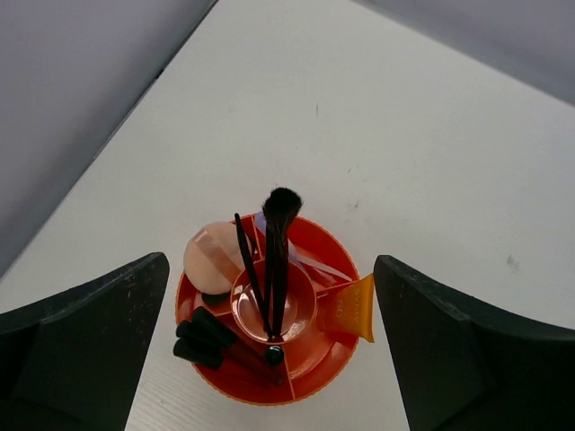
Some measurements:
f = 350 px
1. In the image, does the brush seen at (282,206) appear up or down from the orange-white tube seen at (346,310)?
up
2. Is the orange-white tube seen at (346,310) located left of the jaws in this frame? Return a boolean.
false
